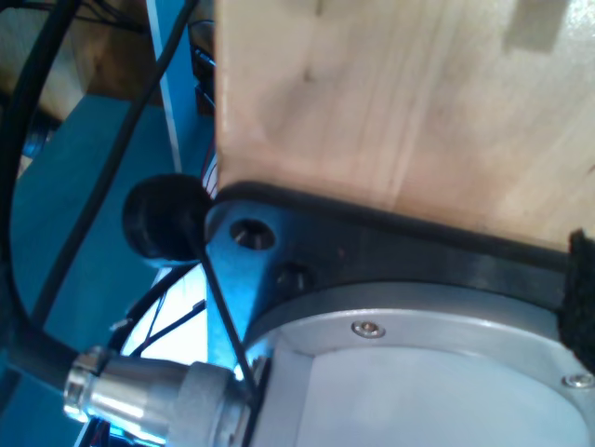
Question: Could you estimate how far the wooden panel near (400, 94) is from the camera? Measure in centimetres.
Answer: ~10.7 cm.

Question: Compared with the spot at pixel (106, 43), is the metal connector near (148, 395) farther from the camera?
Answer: No.

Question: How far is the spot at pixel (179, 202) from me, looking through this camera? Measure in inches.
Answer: ~5.7 in.

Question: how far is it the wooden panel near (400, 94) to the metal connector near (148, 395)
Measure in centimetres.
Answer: ~9.7 cm.

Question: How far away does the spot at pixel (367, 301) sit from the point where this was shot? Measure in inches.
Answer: ~5.4 in.

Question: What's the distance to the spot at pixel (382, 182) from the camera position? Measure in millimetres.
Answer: ~124 mm.

